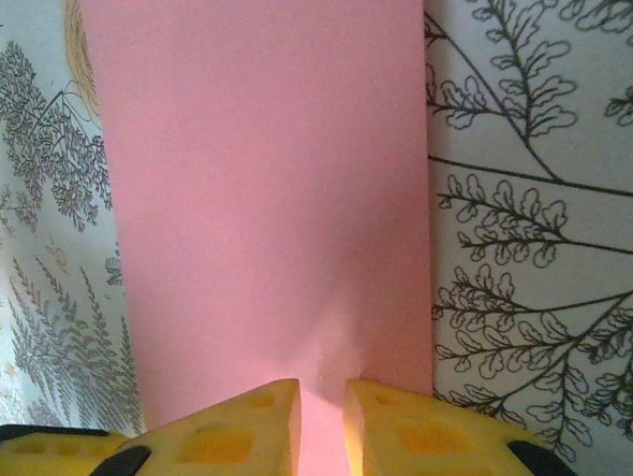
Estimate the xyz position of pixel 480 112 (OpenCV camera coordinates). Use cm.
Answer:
(2.4, -1.8, 6.1)

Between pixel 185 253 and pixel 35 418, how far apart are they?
0.744ft

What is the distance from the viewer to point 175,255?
11.9 centimetres

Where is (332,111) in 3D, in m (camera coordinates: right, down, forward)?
(0.003, -0.023, 0.076)

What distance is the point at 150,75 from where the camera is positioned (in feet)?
0.344

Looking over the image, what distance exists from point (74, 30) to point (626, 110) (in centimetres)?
13.5

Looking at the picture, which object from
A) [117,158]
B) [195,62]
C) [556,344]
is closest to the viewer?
[556,344]

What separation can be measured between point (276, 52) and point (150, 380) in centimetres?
12.2

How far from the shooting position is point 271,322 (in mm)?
101

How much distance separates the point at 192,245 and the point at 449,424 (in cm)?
7.6

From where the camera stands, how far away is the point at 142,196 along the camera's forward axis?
0.121 meters

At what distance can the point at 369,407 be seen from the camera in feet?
0.246

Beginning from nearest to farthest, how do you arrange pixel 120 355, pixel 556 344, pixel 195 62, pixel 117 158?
pixel 556 344 → pixel 195 62 → pixel 117 158 → pixel 120 355

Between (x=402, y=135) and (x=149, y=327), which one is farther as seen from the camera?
(x=149, y=327)

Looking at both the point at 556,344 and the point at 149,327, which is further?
the point at 149,327

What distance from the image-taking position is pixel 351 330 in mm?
87

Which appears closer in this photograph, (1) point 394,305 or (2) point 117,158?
(1) point 394,305

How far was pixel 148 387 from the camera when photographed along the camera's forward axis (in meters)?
0.152

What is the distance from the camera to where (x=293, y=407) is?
79mm

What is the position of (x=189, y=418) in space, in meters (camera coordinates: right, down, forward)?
(-0.022, 0.031, 0.073)

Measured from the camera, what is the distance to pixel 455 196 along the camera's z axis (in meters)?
0.067

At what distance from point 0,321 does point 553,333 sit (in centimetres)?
29.2
